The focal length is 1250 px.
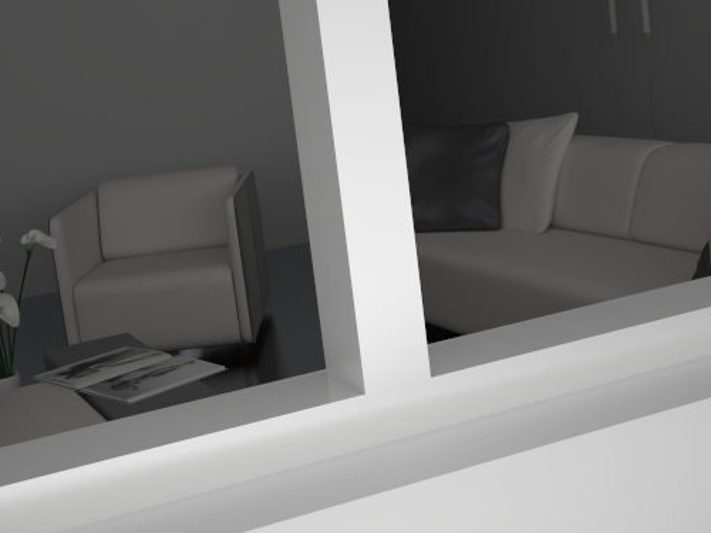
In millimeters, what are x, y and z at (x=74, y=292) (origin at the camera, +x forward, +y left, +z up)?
(5054, 1131, -101)

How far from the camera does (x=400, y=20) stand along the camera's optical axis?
10.2 metres

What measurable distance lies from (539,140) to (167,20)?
272cm

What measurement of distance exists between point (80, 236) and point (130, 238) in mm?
336

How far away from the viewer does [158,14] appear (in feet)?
22.7

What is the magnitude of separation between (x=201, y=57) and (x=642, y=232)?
3313 mm

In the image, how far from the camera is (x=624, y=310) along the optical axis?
157 cm

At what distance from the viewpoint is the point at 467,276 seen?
4630mm

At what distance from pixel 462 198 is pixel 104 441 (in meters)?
3.92

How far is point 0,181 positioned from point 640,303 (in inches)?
221

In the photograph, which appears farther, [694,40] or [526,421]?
[694,40]

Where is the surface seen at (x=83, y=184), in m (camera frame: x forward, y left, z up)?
(6.88, 1.50, 0.46)

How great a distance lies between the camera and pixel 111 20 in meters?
6.81

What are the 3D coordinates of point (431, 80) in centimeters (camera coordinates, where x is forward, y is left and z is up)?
(992, -61, 149)

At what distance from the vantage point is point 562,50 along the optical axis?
8135mm

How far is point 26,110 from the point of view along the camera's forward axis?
6.70 metres

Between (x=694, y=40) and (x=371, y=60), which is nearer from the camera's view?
(x=371, y=60)

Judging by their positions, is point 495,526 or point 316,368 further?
point 316,368

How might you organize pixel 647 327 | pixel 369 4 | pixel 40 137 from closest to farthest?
1. pixel 369 4
2. pixel 647 327
3. pixel 40 137

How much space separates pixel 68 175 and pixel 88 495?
5.78 metres

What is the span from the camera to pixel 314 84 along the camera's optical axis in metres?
1.32

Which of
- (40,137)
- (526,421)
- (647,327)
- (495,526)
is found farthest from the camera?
(40,137)

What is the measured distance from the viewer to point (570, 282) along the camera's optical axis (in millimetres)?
4088
